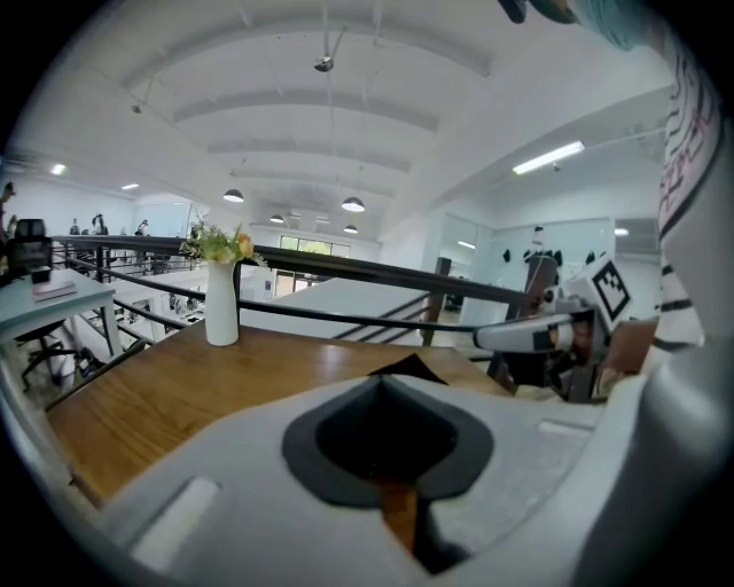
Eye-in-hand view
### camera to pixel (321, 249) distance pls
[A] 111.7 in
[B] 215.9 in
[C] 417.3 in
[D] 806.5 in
[B] 215.9 in

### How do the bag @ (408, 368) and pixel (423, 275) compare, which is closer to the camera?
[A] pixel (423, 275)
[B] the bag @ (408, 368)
[B] the bag @ (408, 368)

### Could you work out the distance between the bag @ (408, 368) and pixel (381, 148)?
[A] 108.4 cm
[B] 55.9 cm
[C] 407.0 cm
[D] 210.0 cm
[C] 407.0 cm

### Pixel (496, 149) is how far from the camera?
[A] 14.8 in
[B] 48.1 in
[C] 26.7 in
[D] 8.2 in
[B] 48.1 in

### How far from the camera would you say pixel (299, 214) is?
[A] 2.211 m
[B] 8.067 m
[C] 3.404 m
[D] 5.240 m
[D] 5.240 m

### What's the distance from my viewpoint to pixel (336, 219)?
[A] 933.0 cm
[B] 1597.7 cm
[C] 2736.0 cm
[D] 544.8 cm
[D] 544.8 cm

